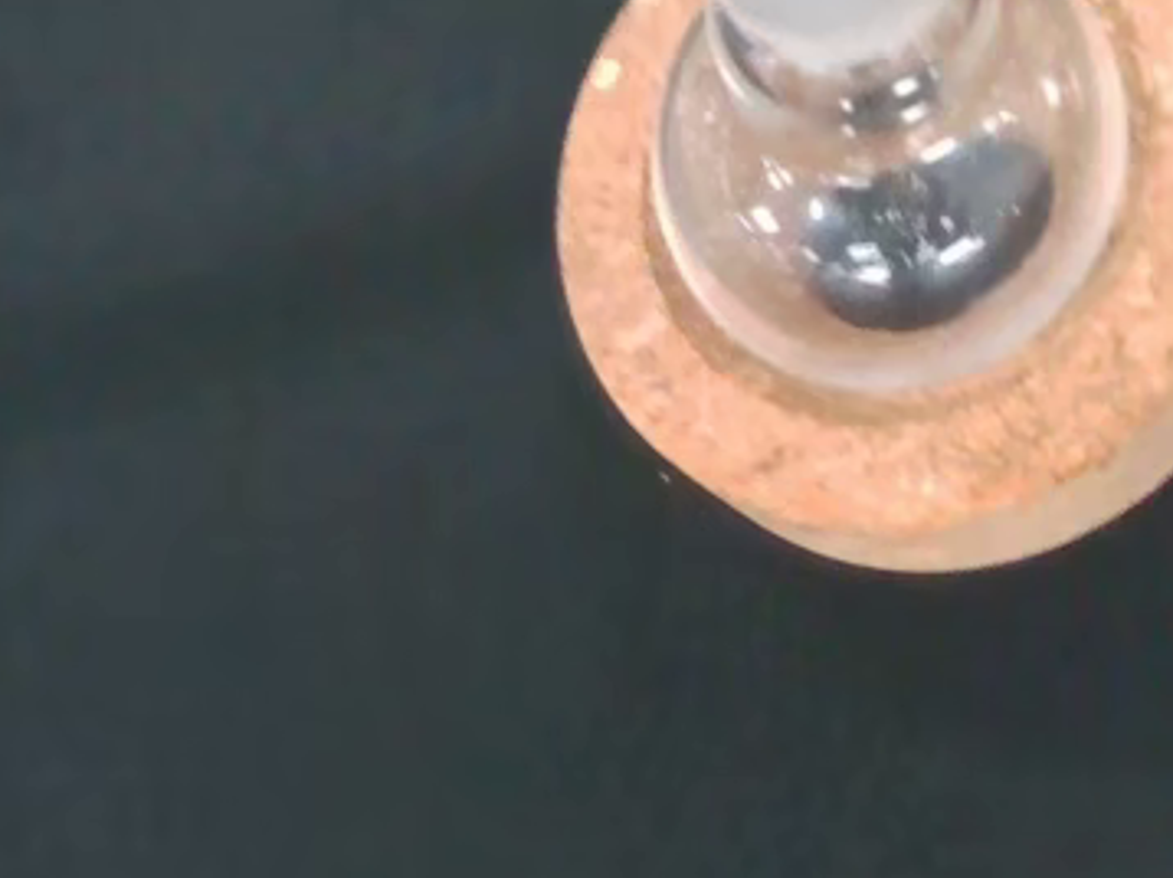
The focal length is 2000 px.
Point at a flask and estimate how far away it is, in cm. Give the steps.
Location: (873, 158)
Opposite edges: (660, 124), (1125, 124)
Span in pixels = 1125 - 660 = 465 px
Actual span: about 4.9 cm
Distance = focal length * actual span / span in pixels = 2000 * 4.9 / 465 = 21.1 cm
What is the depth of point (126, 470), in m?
0.285
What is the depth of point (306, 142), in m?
0.282
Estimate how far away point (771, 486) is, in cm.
21.9
